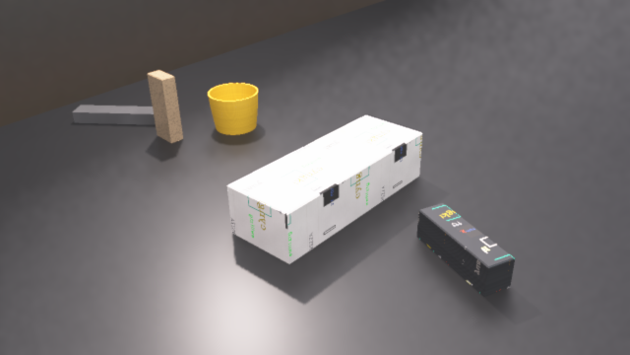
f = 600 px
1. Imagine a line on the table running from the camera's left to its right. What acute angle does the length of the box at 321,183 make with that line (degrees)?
48
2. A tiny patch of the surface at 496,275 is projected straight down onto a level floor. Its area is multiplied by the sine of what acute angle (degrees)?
0
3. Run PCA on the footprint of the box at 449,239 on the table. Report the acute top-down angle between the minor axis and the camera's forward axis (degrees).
64
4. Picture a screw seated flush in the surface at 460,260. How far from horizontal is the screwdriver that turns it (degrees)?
0
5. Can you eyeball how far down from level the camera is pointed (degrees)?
29
